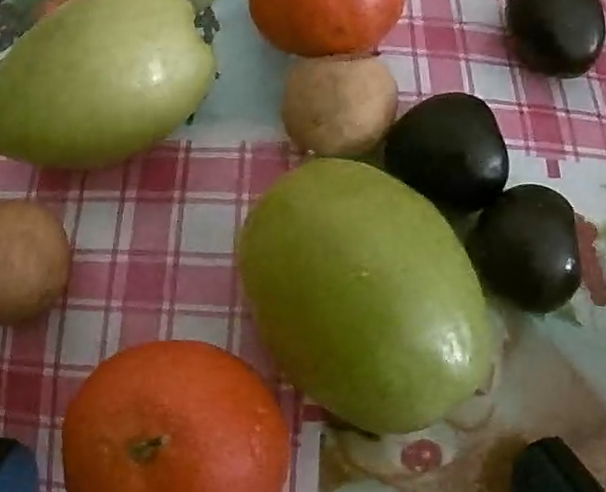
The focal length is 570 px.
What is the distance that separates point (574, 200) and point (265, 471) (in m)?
0.10

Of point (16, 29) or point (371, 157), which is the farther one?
point (16, 29)

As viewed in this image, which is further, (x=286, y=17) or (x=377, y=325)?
(x=286, y=17)

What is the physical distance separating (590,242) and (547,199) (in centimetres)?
2.9

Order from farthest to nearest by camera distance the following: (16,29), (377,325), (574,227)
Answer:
(16,29), (574,227), (377,325)

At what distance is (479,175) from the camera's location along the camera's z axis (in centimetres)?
11.2

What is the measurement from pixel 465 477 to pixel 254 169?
8.3 cm

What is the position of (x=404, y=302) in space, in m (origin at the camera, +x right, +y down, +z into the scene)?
(0.016, 0.009, 0.086)

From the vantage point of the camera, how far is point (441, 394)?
0.291ft

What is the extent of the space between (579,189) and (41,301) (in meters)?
0.13

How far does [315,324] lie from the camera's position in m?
0.09

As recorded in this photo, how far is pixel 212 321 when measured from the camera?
0.387ft

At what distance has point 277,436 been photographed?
89 millimetres

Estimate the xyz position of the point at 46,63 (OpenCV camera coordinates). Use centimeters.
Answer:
(-5.0, -3.7, 10.1)

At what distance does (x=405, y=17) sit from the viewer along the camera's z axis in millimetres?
147

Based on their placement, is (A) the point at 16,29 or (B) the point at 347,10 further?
(A) the point at 16,29

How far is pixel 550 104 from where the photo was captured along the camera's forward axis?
139 mm

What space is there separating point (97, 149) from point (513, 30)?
10.7 centimetres

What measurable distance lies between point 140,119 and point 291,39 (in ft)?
0.13

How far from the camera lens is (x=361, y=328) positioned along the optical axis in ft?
0.28

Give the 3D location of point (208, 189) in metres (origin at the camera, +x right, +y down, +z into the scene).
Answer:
(-0.021, -0.013, 0.128)

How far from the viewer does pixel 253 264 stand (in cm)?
9.4

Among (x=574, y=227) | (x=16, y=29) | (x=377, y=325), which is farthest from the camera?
(x=16, y=29)
